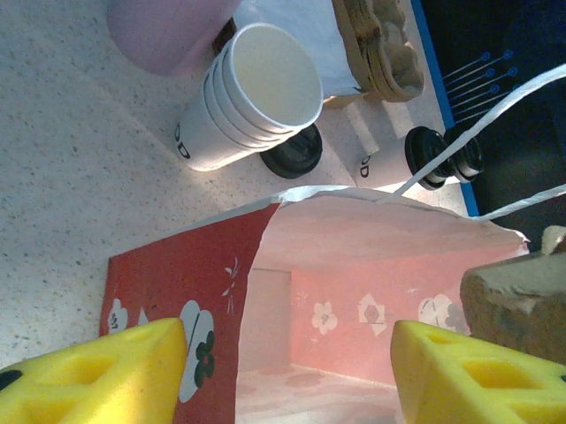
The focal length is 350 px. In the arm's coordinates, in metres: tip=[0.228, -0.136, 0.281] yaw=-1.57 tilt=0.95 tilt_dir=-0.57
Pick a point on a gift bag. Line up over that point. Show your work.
Gift bag: pixel (289, 287)
Going straight down, the gripper lands at: (112, 317)
Offset right in the picture ≈ 0.200 m
Offset up in the picture ≈ 0.034 m
Picture right, in the arm's axes = (cos(yaw), sin(yaw)) = (cos(-1.57), sin(-1.57)) = (0.001, -1.000)
Picture up, in the arm's axes = (-sin(yaw), cos(yaw)) = (1.000, 0.001)
Move = offset right * picture right + offset up * picture up = 0.200 * (0.001, -1.000) + 0.034 * (1.000, 0.001) = (0.034, -0.200) m
Goal = tip + move = (0.228, -0.136) + (0.034, -0.200) = (0.262, -0.336) m
Length of the move = sqrt(0.034^2 + (-0.200)^2) = 0.203 m
Lined up to begin with (within 0.02 m)? 0.203 >= 0.02, so no
